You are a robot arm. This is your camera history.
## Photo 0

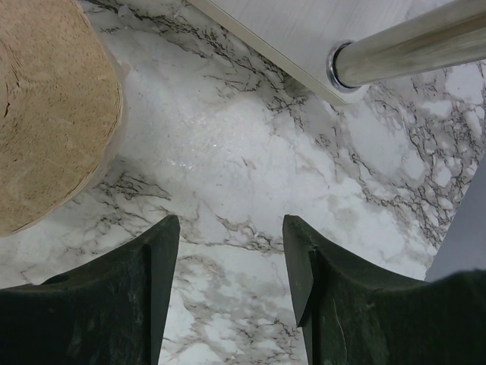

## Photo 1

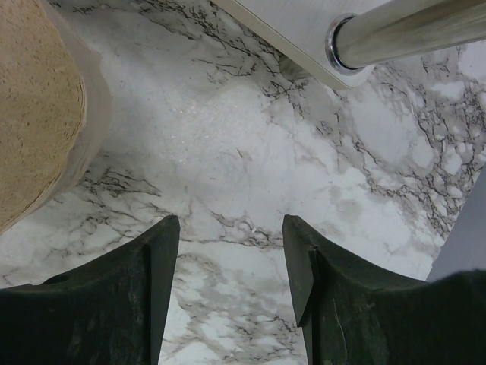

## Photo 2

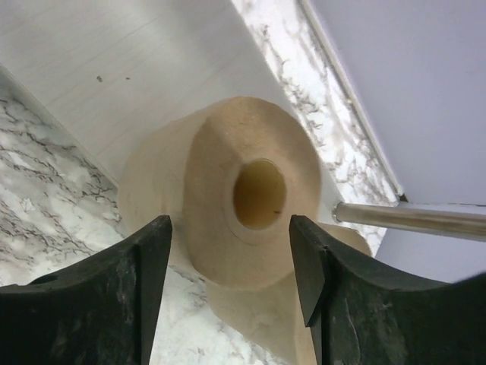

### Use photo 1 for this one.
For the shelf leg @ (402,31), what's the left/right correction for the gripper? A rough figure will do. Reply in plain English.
Close to 7 centimetres to the right.

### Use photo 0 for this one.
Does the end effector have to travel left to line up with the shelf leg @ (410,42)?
no

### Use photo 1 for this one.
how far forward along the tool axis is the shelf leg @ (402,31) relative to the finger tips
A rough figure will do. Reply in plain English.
About 4 centimetres, forward only.

